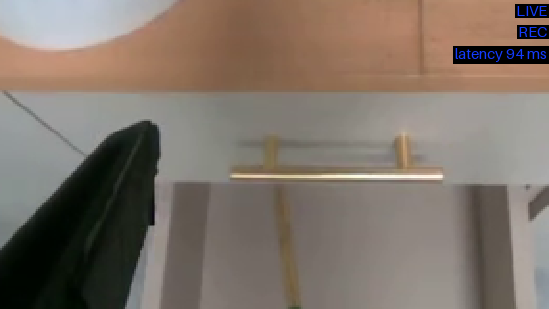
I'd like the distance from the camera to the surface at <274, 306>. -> Approximately 664 mm.
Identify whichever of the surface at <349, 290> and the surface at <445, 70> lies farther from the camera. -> The surface at <349, 290>.
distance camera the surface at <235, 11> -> Approximately 315 mm.
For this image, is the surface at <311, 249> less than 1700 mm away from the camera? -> Yes.
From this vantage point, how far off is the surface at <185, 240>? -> Approximately 610 mm.
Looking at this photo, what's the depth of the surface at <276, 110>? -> Approximately 320 mm.
